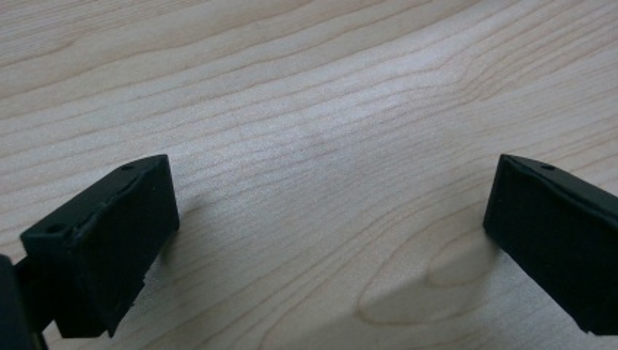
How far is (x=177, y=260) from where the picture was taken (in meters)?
0.092

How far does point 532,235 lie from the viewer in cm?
7.1

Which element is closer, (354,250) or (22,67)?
(354,250)

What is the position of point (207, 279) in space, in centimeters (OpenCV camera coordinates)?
(-2.9, 3.0, 9.0)

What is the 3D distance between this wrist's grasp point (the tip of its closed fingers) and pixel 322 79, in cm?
3.8

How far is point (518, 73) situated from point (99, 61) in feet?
0.519

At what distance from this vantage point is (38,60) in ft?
0.390

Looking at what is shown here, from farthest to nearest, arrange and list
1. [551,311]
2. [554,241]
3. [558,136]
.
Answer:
[558,136]
[551,311]
[554,241]

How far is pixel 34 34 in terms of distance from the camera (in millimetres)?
124

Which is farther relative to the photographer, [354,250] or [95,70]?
[95,70]

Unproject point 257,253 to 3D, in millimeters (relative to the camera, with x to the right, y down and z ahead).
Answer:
(-15, 23, 93)

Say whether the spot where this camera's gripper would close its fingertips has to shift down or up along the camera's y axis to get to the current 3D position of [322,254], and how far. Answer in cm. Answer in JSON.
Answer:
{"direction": "down", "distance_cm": 2.1}

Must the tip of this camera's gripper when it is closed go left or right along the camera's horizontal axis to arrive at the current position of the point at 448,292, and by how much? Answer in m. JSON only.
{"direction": "right", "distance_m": 0.029}

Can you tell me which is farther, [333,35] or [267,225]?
[333,35]

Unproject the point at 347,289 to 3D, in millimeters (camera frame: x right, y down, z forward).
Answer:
(11, 32, 89)

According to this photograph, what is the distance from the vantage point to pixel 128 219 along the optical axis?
0.215 ft

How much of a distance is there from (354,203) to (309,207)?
14 mm

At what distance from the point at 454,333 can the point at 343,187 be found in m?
0.051

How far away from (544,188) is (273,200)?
7.0cm

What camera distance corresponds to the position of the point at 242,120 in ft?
0.360

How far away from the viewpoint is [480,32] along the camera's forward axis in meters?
0.126

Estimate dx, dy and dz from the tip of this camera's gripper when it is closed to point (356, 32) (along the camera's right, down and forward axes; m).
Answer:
(0.009, -0.058, 0.013)

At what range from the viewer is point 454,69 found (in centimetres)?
11.9

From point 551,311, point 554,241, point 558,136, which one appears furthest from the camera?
point 558,136

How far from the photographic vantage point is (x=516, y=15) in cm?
12.9

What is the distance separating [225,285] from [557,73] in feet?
0.458
